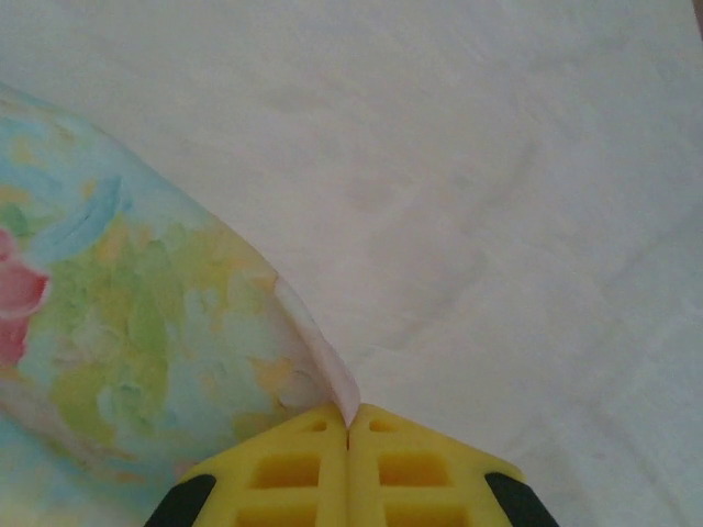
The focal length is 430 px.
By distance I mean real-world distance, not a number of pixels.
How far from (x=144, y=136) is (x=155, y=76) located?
0.03 m

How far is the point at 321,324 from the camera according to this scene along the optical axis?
0.789 feet

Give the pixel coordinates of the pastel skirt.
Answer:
(132, 329)

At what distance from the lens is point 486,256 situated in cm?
28.7

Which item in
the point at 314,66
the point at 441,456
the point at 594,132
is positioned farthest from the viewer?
the point at 594,132

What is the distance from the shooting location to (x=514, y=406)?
11.34 inches

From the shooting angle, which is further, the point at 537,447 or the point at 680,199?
the point at 680,199

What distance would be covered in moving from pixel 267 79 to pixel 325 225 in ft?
0.28

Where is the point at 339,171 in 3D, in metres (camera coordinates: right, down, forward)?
(-0.003, -0.054, 0.250)

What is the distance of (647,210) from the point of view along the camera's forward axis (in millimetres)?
353

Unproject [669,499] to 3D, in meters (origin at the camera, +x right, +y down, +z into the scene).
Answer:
(0.258, 0.186, 0.340)

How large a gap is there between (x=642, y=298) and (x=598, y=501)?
159 millimetres

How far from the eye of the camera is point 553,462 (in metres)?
0.30

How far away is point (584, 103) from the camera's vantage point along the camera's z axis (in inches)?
13.08

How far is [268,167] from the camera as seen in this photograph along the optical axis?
0.23 m

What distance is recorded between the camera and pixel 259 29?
237mm

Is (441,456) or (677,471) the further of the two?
(677,471)

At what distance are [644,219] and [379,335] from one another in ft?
0.85
